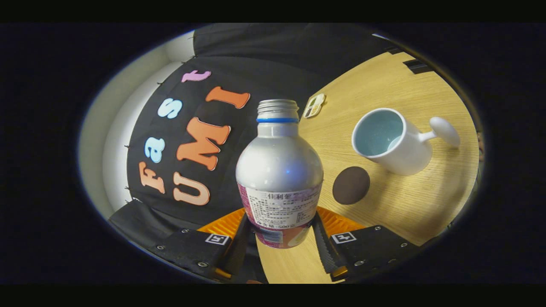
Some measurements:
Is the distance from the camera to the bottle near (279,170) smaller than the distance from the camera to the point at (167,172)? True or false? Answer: True.
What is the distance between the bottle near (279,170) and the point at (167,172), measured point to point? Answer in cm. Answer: 84.7 centimetres.
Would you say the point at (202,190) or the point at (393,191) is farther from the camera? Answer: The point at (202,190).
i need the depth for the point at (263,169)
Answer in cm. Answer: 7.9 centimetres.
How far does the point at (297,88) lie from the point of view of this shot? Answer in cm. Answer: 67.8 centimetres.
